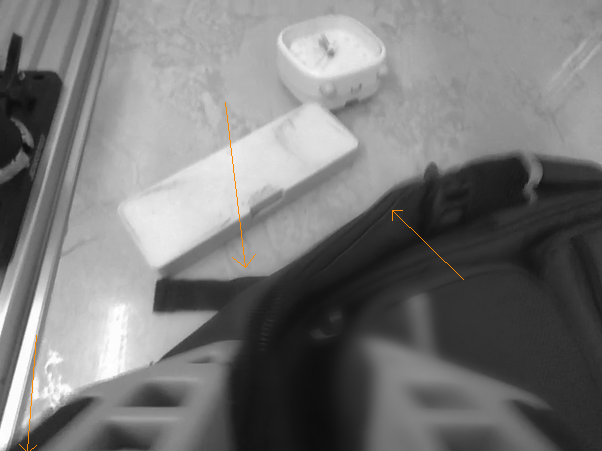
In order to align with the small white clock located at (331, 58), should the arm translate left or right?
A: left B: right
B
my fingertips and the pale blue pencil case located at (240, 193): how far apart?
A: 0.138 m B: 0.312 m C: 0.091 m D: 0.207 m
D
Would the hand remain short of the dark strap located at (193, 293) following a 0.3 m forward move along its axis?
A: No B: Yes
A
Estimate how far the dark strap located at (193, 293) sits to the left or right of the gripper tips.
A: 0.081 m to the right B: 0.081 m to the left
B
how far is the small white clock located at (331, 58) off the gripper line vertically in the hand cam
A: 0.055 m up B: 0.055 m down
A
